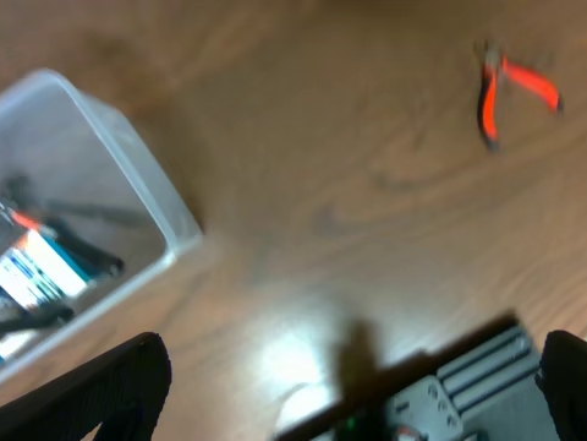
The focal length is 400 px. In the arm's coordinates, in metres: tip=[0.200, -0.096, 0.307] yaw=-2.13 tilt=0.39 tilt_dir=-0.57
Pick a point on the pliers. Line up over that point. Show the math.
Pliers: pixel (499, 69)
Where the gripper would land: (348, 241)
Error right in the image ≈ 0.155 m
Error up in the image ≈ 0.178 m
Image right, in the arm's axes = (cos(yaw), sin(yaw)) = (cos(-2.13), sin(-2.13)) = (-0.531, -0.848)
Image up, in the arm's axes = (-sin(yaw), cos(yaw)) = (0.848, -0.531)
Move = error right · image right + error up · image up = 0.155 · (-0.531, -0.848) + 0.178 · (0.848, -0.531) = (0.069, -0.226) m
Target = tip + move = (0.200, -0.096) + (0.069, -0.226) = (0.269, -0.322) m
Distance to move = √(0.069² + (-0.226)²) = 0.236 m
Lined up already (within 0.02 m)? 0.236 ≥ 0.02, so no
